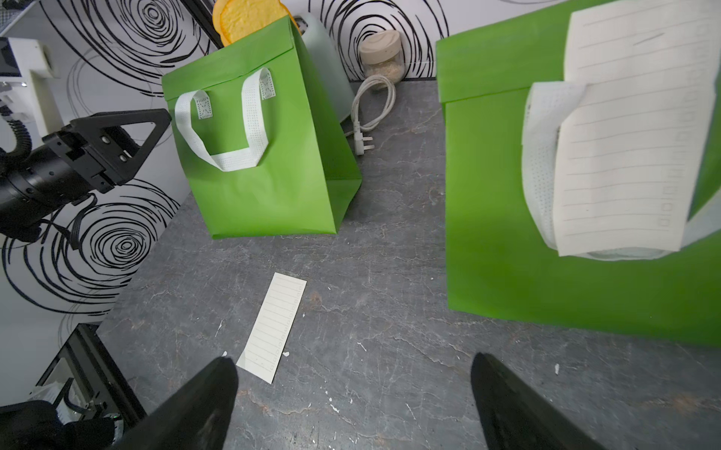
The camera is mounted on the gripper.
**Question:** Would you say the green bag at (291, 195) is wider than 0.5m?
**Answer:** nope

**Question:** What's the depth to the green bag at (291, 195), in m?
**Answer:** 0.303

